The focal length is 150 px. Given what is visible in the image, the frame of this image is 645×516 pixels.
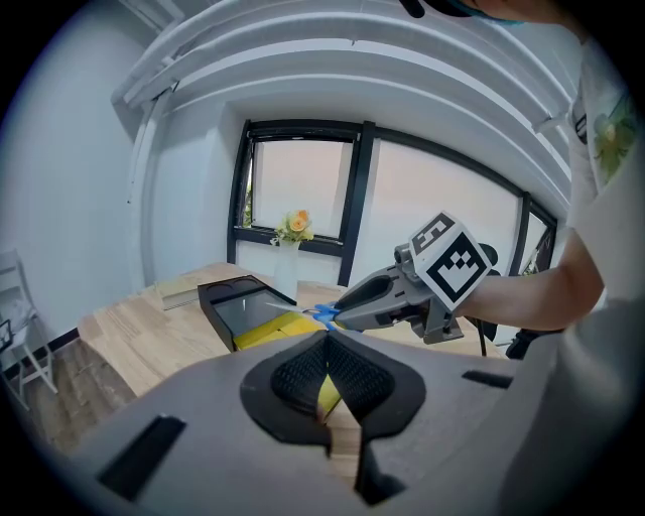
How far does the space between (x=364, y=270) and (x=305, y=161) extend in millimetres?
926

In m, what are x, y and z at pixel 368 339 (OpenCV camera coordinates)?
(0.030, 0.055, 0.093)

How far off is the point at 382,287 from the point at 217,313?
1.195 ft

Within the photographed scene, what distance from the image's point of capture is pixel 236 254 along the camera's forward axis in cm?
119.8

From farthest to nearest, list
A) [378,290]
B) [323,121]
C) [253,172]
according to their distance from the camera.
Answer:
[253,172]
[323,121]
[378,290]

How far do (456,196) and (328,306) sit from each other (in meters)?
1.341

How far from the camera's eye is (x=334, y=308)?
22.5 cm

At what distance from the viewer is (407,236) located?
3.326 ft

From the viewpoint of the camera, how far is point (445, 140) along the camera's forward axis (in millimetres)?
744

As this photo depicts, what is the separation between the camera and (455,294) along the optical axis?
121 mm

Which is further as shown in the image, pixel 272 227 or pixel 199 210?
pixel 272 227

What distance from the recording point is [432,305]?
0.439 feet

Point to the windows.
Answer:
(302,197)

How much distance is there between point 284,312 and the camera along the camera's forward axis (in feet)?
1.335

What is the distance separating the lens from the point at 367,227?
3.384 ft

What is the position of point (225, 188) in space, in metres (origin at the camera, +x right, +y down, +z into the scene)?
(-0.717, -0.501, 0.939)

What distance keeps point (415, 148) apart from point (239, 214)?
1.433 m
